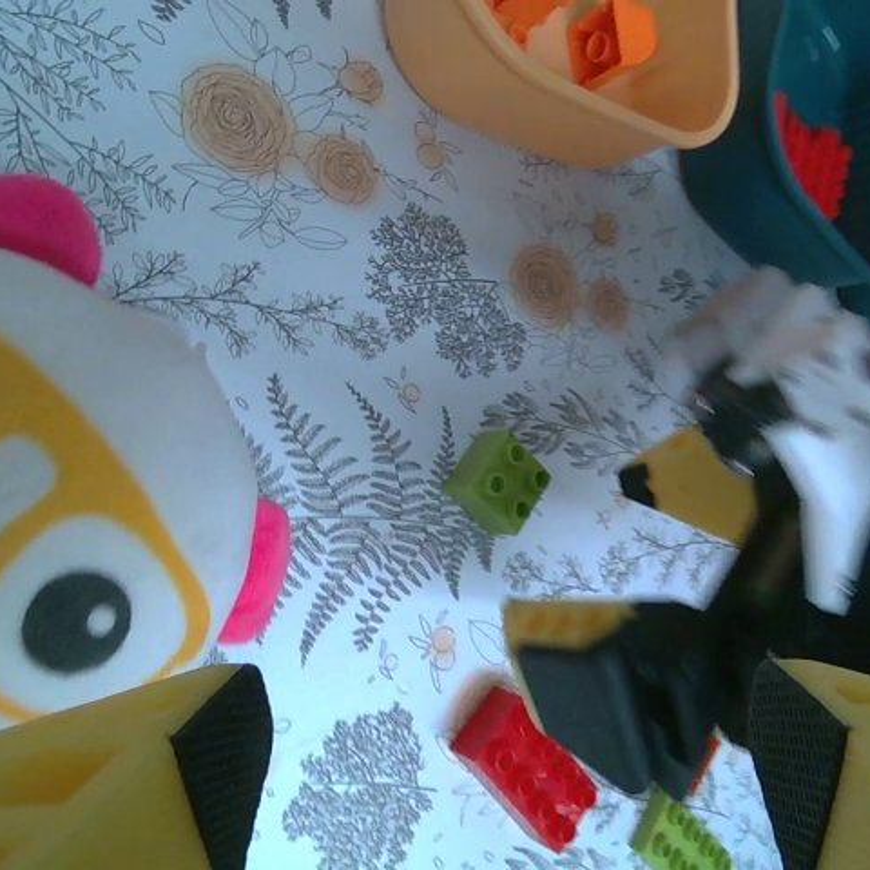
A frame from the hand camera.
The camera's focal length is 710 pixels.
In top-left-origin pixel coordinates, is the y of the green brick at (x=499, y=481) minus the y of the orange lego at (x=617, y=37) negative or positive?
A: negative B: positive
B: positive
Which half of the picture (left or right) would you mask so that the orange lego at (x=617, y=37) stays visible?
A: left B: right
A: left
